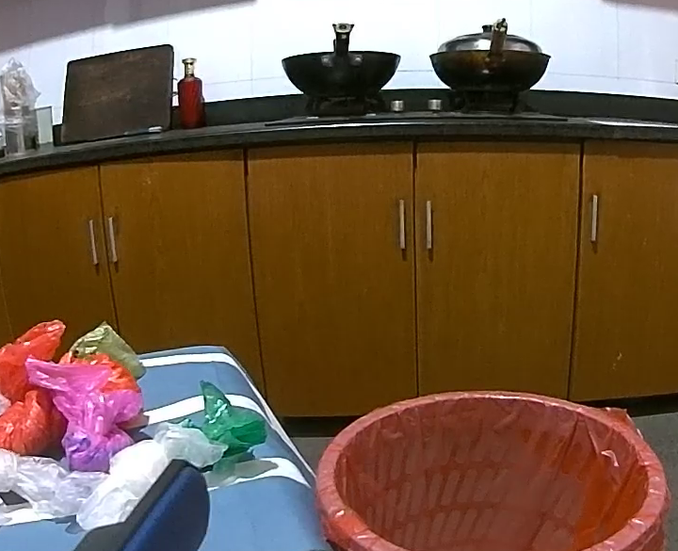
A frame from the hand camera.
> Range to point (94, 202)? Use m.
The depth is 1.337 m.
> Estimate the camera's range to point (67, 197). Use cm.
I'd estimate 134.1 cm.
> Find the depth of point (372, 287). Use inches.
Close to 52.1 in.
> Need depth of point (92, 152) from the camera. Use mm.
Roughly 1306 mm.
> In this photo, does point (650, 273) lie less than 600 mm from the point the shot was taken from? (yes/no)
No
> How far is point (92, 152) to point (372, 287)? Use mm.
About 760 mm apart.
